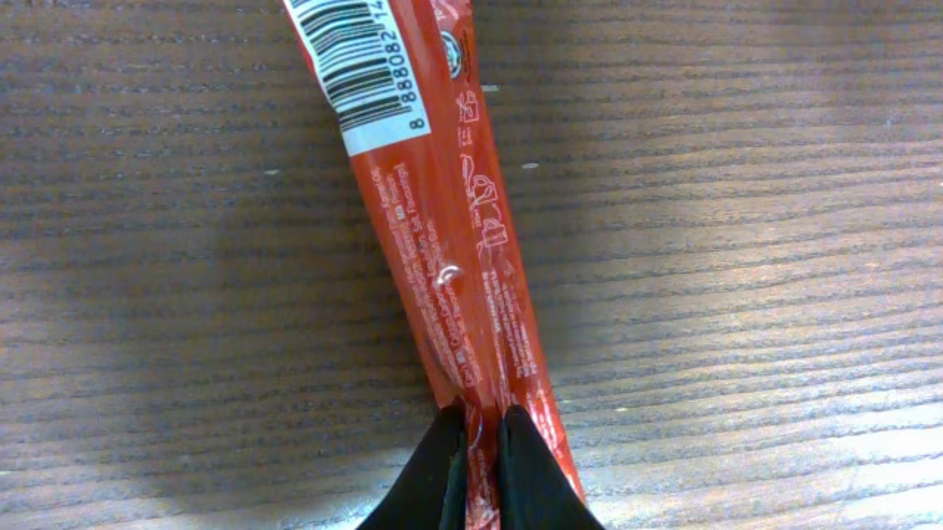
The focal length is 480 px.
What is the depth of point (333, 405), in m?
0.097
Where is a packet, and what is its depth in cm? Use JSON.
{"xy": [391, 53], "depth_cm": 7.3}
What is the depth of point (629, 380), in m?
0.109
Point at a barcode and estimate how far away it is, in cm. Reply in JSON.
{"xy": [348, 30], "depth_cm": 7.2}
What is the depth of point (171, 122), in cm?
8.7
